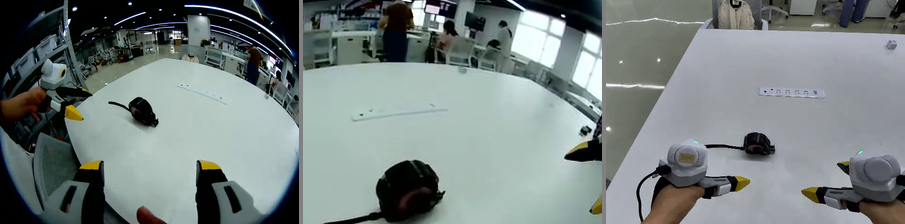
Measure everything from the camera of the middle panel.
the spot at pixel (465, 62) further from lens than the tape measure located at (408, 191)
(a) No (b) Yes
b
What's the length of the vector from the tape measure located at (408, 191) to the spot at pixel (376, 200)?
(a) 84 mm (b) 44 mm
a
Is the spot at pixel (510, 24) farther from the camera than the spot at pixel (540, 184)?
(a) Yes (b) No
a
In this photo, does the spot at pixel (345, 100) lie less than 300 mm from the point the shot was taken from?
(a) Yes (b) No
b
Range to the spot at pixel (396, 92)?
(a) 664 mm (b) 335 mm
a
